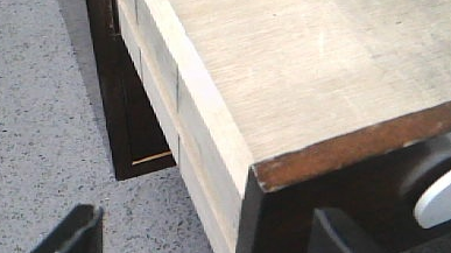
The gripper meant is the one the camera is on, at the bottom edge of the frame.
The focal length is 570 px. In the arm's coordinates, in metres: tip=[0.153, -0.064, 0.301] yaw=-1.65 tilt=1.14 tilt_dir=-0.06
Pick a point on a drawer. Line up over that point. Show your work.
Drawer: pixel (332, 5)
Going straight down, the gripper lands: below the image
Offset right in the image ≈ 0.065 m
Offset up in the image ≈ 0.188 m
Image right, in the arm's axes = (cos(yaw), sin(yaw)) = (cos(-1.65), sin(-1.65)) = (-0.079, -0.997)
Image up, in the arm's axes = (-sin(yaw), cos(yaw)) = (0.997, -0.079)
Move = offset right × image right + offset up × image up = 0.065 × (-0.079, -0.997) + 0.188 × (0.997, -0.079) = (0.182, -0.080) m
Target = tip + move = (0.153, -0.064) + (0.182, -0.080) = (0.335, -0.144) m
Length of the move = √(0.182² + (-0.080)²) = 0.199 m
Lined up already (within 0.02 m)? 0.199 ≥ 0.02, so no
